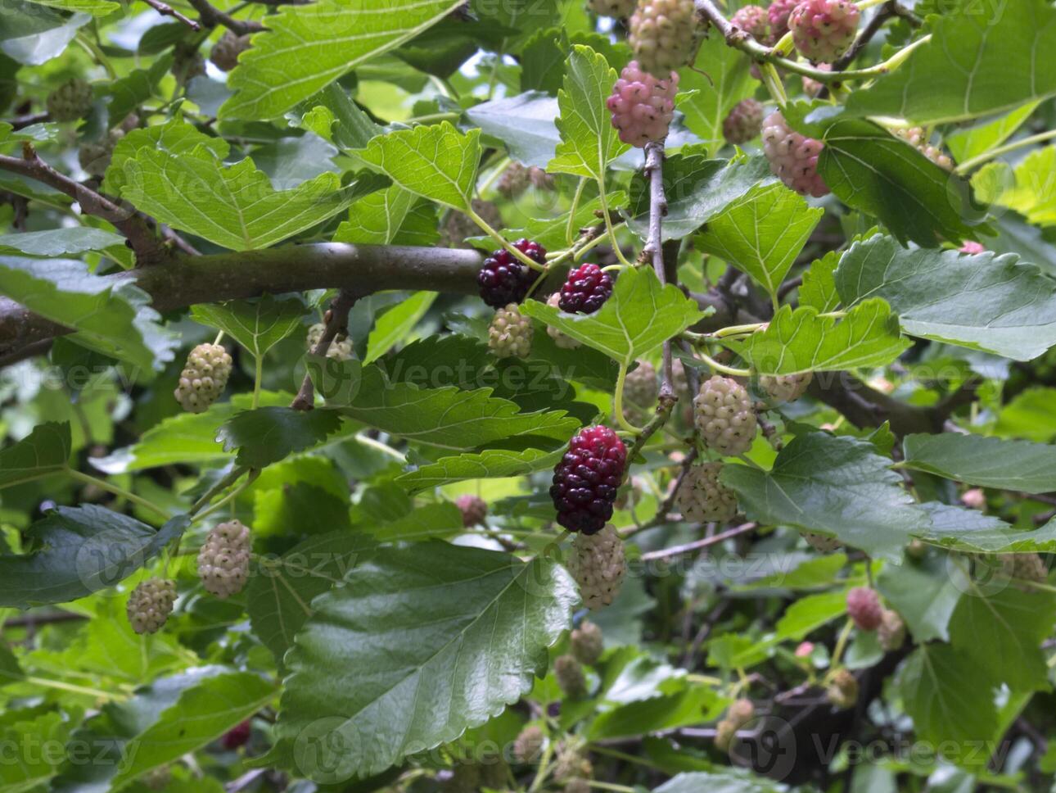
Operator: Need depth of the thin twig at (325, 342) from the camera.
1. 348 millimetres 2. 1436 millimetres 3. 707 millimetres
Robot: 1
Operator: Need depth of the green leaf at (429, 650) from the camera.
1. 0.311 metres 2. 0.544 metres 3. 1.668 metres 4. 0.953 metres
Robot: 1
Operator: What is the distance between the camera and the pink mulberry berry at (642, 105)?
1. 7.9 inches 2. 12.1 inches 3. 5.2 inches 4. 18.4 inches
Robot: 2
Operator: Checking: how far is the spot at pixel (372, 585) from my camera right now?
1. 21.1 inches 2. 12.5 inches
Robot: 2
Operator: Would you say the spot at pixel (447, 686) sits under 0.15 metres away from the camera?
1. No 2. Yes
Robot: 1
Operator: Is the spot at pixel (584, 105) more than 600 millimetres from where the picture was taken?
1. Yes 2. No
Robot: 2
